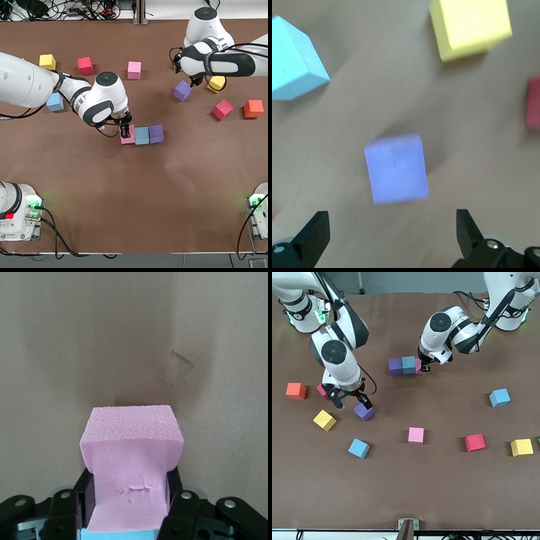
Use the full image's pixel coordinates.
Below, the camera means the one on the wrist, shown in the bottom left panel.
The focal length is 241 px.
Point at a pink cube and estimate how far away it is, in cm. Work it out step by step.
Location: (131, 474)
Edges: (88, 470), (176, 466)
Size in the image = √((176 − 88)² + (470 − 466)²) = 88 px
True size ≈ 5.2 cm
Distance from the camera = focal length × true size ÷ size in the image = 241 × 5.2 ÷ 88 = 14.2 cm
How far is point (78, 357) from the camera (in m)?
0.19
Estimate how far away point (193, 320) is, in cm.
17.0
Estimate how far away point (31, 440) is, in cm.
21.7
